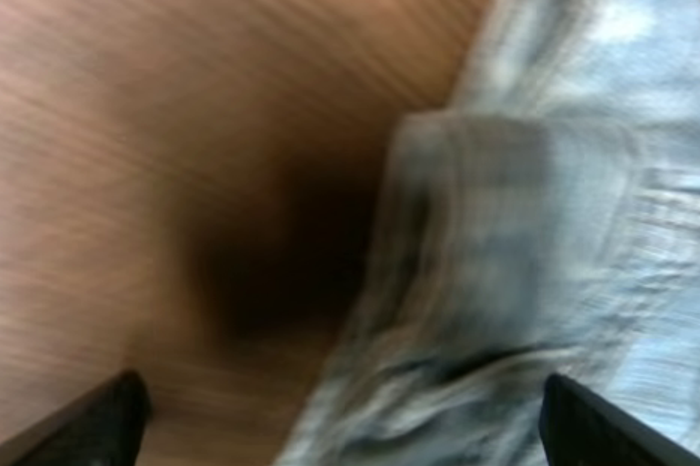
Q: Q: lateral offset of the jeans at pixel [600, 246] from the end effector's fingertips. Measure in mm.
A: Centering the tool tip on the jeans at pixel [600, 246] calls for a sideways translation of 64 mm to the right.
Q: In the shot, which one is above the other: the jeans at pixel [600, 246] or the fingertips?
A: In the shot, the jeans at pixel [600, 246] is above the fingertips.
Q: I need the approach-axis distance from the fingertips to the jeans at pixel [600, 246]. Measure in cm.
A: To be level with the jeans at pixel [600, 246], the gripper must still advance 3.6 cm.
